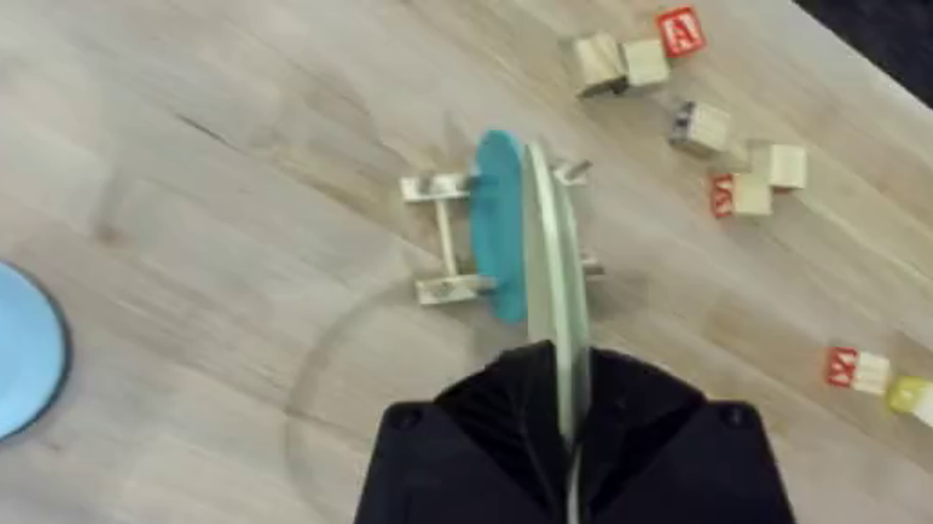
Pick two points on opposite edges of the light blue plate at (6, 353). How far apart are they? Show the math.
Actual size ~ 9.1 cm
Edges: (25, 271), (25, 429)
Apparent size = 429 - 271 = 158 px
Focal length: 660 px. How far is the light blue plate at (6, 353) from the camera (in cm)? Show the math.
Depth = focal length * actual size / apparent size = 660 * 9.1 / 158 = 38.0 cm
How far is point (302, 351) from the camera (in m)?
0.431
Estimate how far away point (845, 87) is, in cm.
53.9
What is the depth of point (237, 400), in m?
0.421
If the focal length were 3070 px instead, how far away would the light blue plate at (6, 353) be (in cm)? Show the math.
Depth = focal length * actual size / apparent size = 3070 * 9.1 / 158 = 176.8 cm
